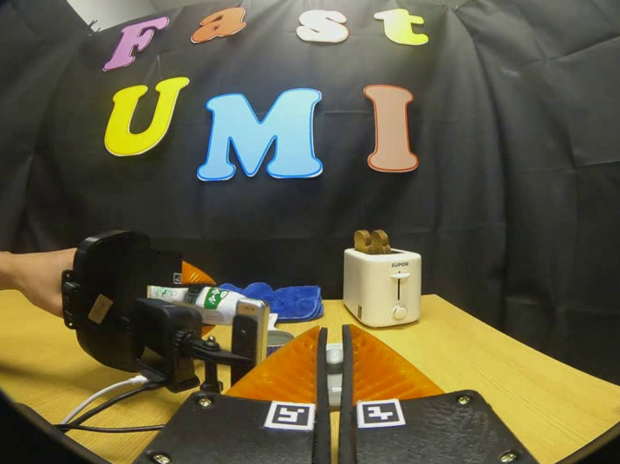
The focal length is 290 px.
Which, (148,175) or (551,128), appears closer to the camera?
(551,128)

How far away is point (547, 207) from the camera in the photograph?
0.464 meters

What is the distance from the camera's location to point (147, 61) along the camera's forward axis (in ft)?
2.460

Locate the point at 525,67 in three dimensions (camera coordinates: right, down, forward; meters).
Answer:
(0.607, -0.512, 0.459)

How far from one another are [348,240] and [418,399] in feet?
2.283

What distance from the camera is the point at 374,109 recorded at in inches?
29.05

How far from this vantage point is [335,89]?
74.4 cm

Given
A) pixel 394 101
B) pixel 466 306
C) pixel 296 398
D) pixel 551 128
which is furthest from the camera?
pixel 394 101

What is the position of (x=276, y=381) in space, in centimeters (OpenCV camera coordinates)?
(-1.3, 6.4, 8.9)

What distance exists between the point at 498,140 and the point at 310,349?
79.7 centimetres

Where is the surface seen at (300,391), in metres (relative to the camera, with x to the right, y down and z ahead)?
(-0.004, 0.065, 0.083)

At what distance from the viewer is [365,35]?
753 mm

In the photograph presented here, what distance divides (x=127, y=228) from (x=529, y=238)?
1.154 m

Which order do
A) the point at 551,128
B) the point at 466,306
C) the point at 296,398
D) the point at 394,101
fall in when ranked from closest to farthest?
1. the point at 296,398
2. the point at 551,128
3. the point at 466,306
4. the point at 394,101

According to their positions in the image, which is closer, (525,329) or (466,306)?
(525,329)

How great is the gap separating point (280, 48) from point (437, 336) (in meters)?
1.053

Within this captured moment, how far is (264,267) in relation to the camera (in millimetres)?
764

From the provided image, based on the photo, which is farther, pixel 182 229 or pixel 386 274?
pixel 182 229

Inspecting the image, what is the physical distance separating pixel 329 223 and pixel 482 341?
513 mm

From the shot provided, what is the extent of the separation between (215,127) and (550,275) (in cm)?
100.3

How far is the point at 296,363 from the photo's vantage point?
10.3cm

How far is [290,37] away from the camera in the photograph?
0.764m

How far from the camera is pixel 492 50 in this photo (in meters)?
0.556
